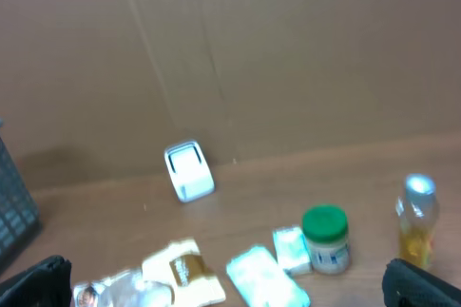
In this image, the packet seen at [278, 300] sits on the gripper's right.
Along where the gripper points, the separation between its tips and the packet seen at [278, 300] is 9.4 inches.
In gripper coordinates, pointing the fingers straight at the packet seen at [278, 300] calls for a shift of 2.3 inches right and 11.3 inches down.
